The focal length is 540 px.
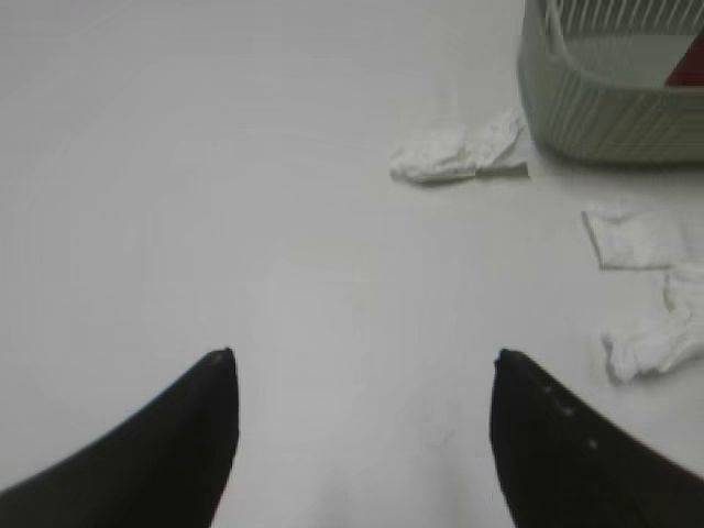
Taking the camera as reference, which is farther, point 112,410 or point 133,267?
point 133,267

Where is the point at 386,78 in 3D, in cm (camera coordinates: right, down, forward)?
(2.6, -14.5, 46.0)

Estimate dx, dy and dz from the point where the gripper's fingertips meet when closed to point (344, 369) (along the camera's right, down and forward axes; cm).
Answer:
(-0.9, 4.5, 22.5)

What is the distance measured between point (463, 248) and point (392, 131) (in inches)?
4.55

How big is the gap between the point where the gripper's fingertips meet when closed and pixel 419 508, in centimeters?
22.5

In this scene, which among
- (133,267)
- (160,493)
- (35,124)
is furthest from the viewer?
(35,124)

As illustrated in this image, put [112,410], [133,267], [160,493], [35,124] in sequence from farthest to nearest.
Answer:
[35,124], [133,267], [112,410], [160,493]

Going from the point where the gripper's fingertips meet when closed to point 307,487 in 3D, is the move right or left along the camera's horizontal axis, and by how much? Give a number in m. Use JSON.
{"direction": "left", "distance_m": 0.030}

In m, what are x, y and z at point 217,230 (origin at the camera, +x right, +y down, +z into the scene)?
(-0.099, -0.013, 0.389)

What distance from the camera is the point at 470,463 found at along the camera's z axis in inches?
12.64

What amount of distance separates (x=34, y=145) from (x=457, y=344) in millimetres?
349

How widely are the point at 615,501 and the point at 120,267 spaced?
0.363 m

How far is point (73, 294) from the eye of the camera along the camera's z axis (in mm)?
364

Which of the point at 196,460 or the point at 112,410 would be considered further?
the point at 112,410

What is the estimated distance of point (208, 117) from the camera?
435mm

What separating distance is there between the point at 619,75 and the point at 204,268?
379mm

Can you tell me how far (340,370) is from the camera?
345 millimetres

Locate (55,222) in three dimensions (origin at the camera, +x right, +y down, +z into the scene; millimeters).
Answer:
(-214, -19, 388)

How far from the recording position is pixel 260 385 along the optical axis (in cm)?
33.9

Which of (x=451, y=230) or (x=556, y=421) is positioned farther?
(x=451, y=230)

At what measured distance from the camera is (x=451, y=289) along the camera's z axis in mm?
372

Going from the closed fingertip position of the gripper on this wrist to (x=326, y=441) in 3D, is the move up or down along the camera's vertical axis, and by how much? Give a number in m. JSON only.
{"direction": "down", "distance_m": 0.083}

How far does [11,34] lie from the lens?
47.1 cm

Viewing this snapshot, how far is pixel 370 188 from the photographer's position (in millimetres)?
409

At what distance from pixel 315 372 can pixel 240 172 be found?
6.52 inches

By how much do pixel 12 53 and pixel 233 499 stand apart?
1.341ft

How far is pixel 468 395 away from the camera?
33.9 cm
